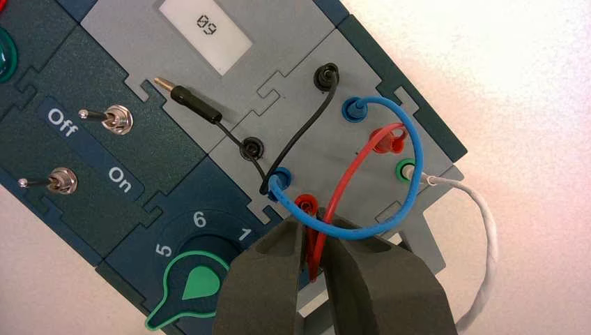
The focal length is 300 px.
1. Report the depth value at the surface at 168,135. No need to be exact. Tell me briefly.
Close to 171 mm.
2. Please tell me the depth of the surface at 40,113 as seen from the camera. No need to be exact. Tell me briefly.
171 mm, roughly.
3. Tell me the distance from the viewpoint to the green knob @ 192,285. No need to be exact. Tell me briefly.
Around 165 mm.
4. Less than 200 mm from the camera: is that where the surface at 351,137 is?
Yes.
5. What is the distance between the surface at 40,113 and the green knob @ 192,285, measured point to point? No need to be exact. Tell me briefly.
roughly 133 mm
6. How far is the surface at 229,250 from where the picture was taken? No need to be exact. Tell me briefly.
Somewhere near 173 mm.
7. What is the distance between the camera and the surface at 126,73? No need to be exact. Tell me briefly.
Estimated at 165 mm.
